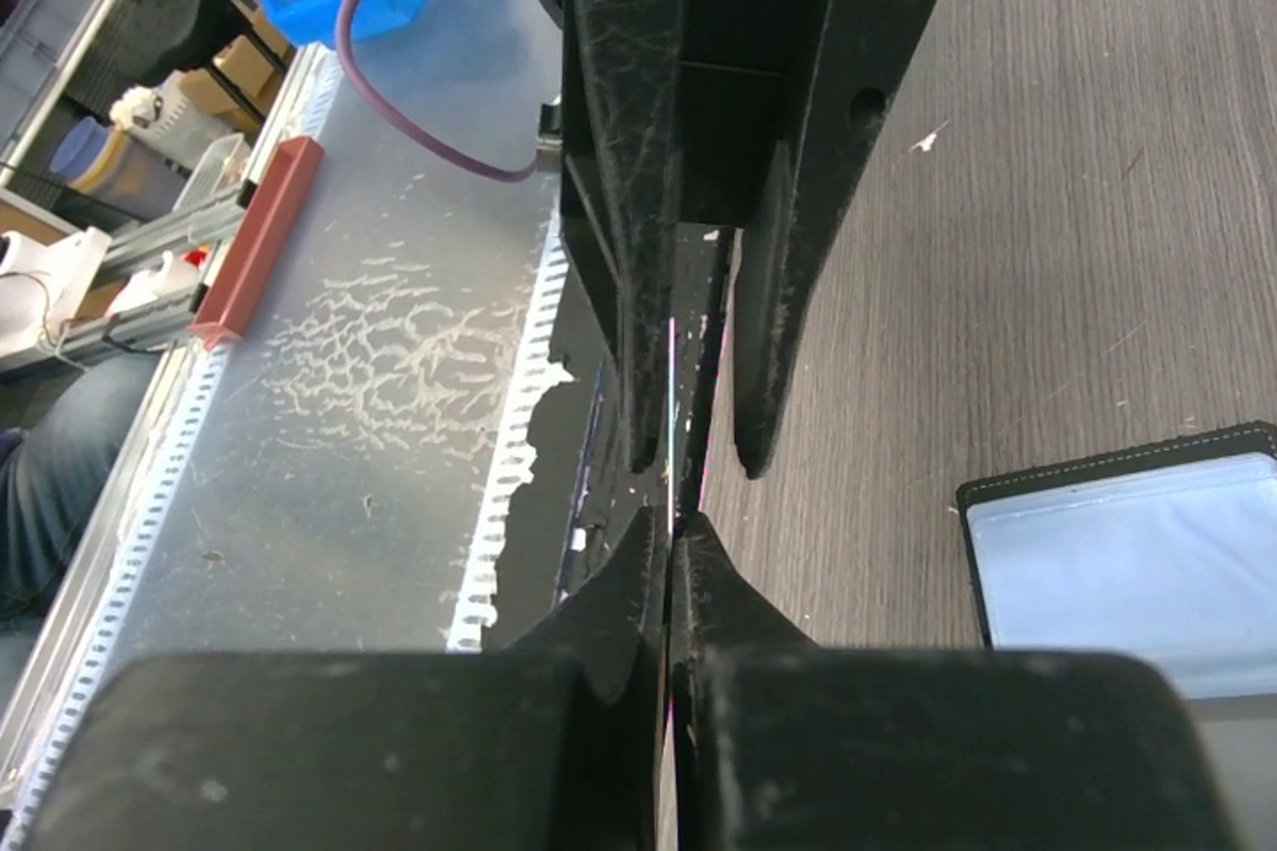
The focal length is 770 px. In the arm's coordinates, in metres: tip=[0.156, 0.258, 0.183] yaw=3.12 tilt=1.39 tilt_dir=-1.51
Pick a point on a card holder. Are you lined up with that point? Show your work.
Card holder: pixel (1148, 557)
Where the gripper would land if lowered vertically: (881, 679)
Gap right in the image ≈ 0.095 m
Gap up in the image ≈ 0.028 m
Image right, in the arm's axes = (cos(yaw), sin(yaw)) = (cos(3.12), sin(3.12)) = (-1.000, 0.022)
Image up, in the arm's axes = (-sin(yaw), cos(yaw)) = (-0.022, -1.000)
Move = gap right · image right + gap up · image up = 0.095 · (-1.000, 0.022) + 0.028 · (-0.022, -1.000) = (-0.096, -0.026) m
Target = tip + move = (0.156, 0.258) + (-0.096, -0.026) = (0.060, 0.232) m
Distance to move = √((-0.096)² + (-0.026)²) = 0.099 m
Lined up (within 0.02 m)? 0.099 ≥ 0.02, so no
